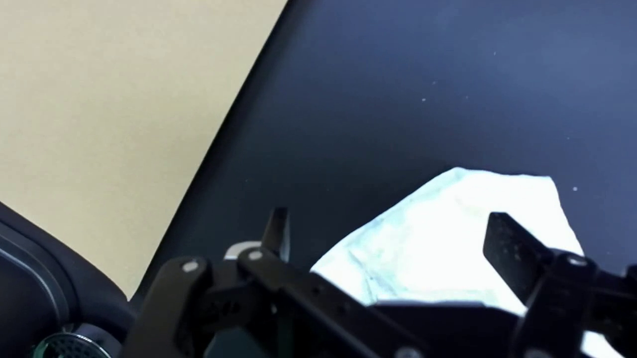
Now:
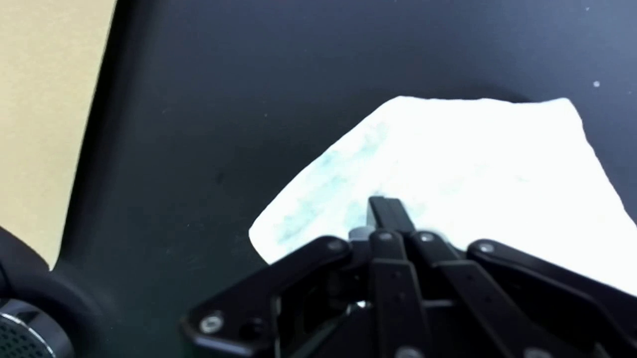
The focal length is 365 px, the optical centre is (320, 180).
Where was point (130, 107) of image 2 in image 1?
[220, 175]
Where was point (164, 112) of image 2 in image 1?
[246, 181]
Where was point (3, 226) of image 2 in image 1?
[90, 261]
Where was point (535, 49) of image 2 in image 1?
[532, 162]
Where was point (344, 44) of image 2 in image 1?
[393, 146]
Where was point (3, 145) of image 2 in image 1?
[107, 195]
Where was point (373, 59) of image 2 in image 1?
[414, 158]
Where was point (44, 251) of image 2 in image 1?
[124, 284]
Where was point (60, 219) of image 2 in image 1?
[145, 258]
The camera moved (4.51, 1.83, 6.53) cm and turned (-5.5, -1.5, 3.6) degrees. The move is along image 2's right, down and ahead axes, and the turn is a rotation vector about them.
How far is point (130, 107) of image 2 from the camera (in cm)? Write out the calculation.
Match in image 1: (220, 175)
Lens distortion: small
Corrected for the turn = (220, 175) rotated by (5.5, 1.5, -3.6) degrees = (229, 146)
Shift in x = 229 − 130 = 99 px
Pixels from centre = 229 − 320 = -91 px
Depth = (focal length × move right − pixels from centre × move ahead) ÷ shift = (365 × 4.51 − (-91) × 6.53) ÷ 99 = (1646.15 − (-594.23)) ÷ 99 = 2240.38 ÷ 99 = 22.6 cm
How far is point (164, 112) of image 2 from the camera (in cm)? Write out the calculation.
Match in image 1: (246, 181)
Lens distortion: small
Corrected for the turn = (246, 181) rotated by (5.5, 1.5, -3.6) degrees = (255, 150)
Shift in x = 255 − 164 = 91 px
Pixels from centre = 255 − 320 = -65 px
Depth = (focal length × move right − pixels from centre × move ahead) ÷ shift = (365 × 4.51 − (-65) × 6.53) ÷ 91 = (1646.15 − (-424.45)) ÷ 91 = 2070.6 ÷ 91 = 22.8 cm
